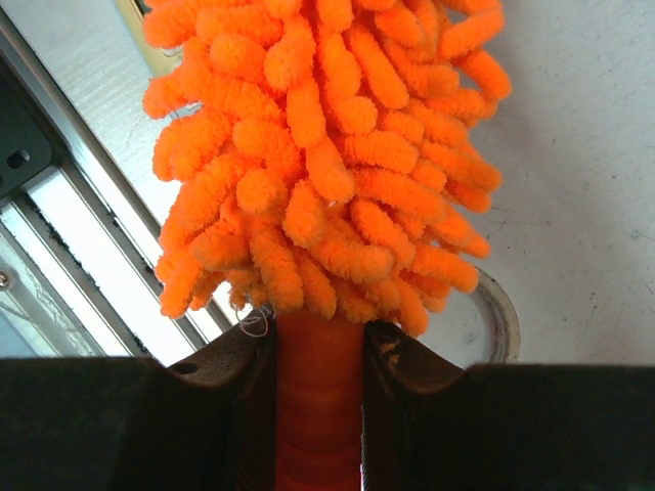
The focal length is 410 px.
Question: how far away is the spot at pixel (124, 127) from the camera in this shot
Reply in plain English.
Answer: Roughly 7.6 inches.

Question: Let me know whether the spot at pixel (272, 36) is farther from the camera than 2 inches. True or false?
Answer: true

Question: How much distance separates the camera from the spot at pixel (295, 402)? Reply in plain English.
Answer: 4.2 inches, roughly.

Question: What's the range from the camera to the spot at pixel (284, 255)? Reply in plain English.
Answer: Somewhere near 3.6 inches.

